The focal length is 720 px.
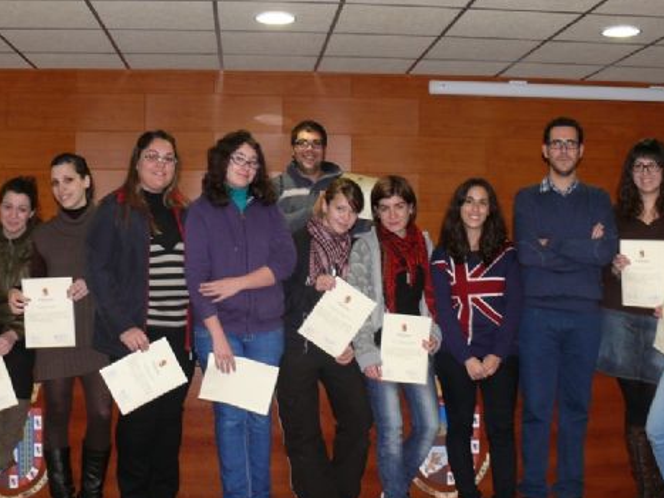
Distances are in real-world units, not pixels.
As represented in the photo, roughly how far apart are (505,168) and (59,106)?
4058 millimetres

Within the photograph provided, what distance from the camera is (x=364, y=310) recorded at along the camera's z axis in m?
3.02

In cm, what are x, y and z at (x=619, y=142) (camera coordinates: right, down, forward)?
(270, -99, 685)

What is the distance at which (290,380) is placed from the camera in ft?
10.1

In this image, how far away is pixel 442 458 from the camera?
351 centimetres

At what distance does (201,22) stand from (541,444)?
3.48 meters

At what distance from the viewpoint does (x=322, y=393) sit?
142 inches

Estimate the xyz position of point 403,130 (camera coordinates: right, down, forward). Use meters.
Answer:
(0.64, -1.07, 6.56)

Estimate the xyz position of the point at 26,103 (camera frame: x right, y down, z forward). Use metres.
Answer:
(-2.68, -1.28, 6.26)

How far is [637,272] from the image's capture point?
132 inches

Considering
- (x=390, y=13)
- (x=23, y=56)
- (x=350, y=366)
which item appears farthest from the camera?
(x=23, y=56)

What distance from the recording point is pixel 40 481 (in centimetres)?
338

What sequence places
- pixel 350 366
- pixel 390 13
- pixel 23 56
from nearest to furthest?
pixel 350 366, pixel 390 13, pixel 23 56

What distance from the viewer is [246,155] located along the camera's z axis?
3.04m

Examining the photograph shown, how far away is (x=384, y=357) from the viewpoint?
3.05 m

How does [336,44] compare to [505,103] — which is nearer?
[336,44]

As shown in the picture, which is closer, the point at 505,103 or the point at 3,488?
the point at 3,488

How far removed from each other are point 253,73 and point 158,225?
11.9 feet

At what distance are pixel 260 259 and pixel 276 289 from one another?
15 cm

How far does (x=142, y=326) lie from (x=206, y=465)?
0.83 meters

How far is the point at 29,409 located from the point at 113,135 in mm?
3487

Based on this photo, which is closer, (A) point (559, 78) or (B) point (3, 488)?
(B) point (3, 488)

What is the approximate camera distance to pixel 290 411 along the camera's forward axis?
309 cm
